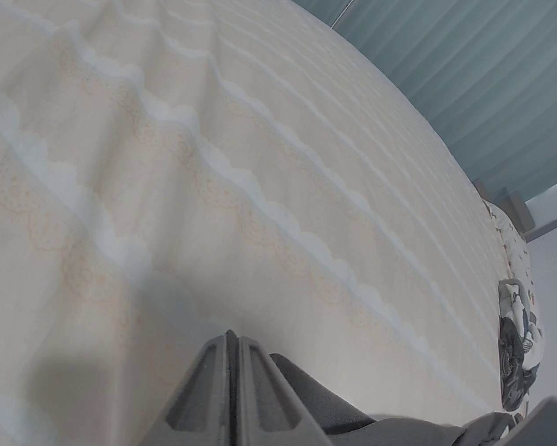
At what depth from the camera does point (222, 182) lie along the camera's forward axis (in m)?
0.125

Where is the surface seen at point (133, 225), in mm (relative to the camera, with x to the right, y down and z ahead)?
(-62, 1, 86)

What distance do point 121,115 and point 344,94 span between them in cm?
33.6

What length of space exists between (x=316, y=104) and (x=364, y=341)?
0.238m

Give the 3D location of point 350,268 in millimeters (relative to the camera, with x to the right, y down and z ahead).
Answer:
(50, 31, 159)

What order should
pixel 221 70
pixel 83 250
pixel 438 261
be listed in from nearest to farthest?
pixel 83 250 < pixel 221 70 < pixel 438 261

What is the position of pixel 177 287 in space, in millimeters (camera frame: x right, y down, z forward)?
(-41, 27, 88)

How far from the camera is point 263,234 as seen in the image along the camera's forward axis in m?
0.126

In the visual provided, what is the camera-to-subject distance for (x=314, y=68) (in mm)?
321

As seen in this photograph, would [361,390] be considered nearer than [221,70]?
Yes

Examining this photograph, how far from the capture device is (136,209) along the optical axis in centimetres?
9.0

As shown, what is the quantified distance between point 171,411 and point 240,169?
0.403 feet

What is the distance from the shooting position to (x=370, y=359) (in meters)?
0.137

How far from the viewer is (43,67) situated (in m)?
0.077

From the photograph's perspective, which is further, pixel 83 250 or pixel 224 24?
pixel 224 24

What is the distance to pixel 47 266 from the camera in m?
0.058

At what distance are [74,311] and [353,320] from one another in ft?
0.489

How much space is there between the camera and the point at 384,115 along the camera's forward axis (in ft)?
1.393

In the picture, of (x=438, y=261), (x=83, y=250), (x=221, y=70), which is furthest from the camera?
(x=438, y=261)

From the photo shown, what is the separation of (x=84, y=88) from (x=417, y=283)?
31.4cm

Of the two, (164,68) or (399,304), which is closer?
(164,68)

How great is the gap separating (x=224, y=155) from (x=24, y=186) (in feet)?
0.355

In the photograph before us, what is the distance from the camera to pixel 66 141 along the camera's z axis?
79 mm
